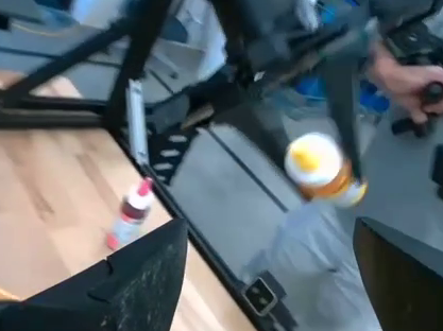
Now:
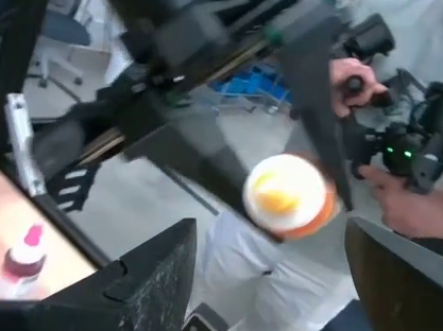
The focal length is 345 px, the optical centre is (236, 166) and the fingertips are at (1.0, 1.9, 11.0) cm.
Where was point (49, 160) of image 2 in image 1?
[165, 120]
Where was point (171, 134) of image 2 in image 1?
[246, 110]
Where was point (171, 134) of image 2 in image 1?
[246, 110]
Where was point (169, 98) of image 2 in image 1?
[249, 89]
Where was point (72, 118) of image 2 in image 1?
[184, 93]
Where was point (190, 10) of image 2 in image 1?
[270, 35]
